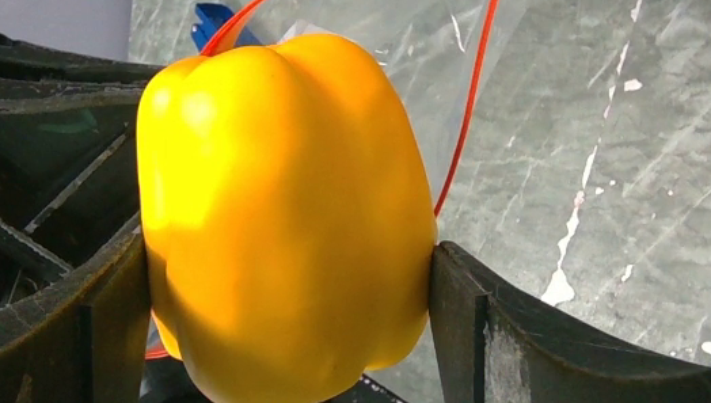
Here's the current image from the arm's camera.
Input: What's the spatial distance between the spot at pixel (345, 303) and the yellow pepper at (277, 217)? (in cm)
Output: 2.4
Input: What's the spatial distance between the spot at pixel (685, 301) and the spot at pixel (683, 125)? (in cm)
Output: 9.2
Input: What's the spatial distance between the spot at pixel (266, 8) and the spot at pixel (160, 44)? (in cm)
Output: 16.2
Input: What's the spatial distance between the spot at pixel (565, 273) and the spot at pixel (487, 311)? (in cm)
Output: 28.1
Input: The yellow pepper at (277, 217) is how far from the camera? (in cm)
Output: 11.2
